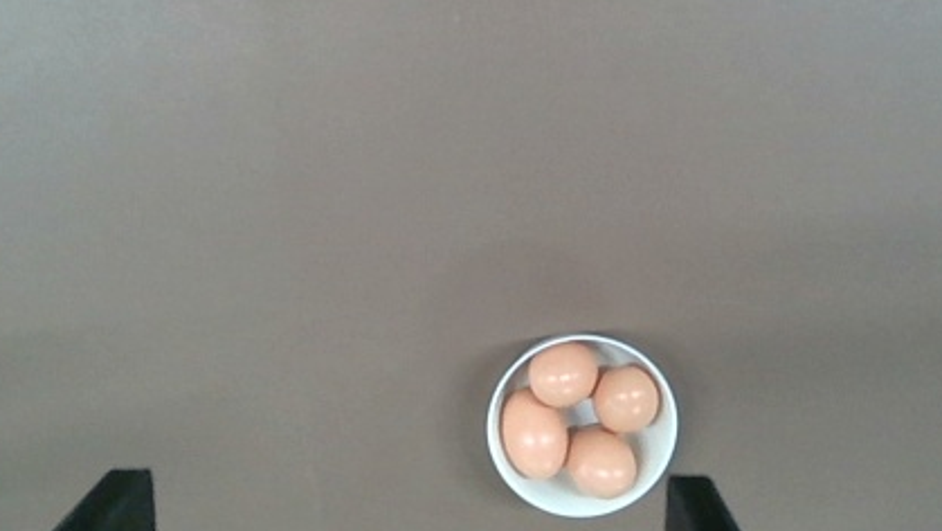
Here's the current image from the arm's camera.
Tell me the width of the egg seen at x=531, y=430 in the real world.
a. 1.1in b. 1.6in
b.
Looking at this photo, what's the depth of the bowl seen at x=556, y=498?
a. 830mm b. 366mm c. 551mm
c.
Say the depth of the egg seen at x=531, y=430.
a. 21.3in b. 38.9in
a.
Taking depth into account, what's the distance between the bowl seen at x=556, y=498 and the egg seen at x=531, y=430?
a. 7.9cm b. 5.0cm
b.
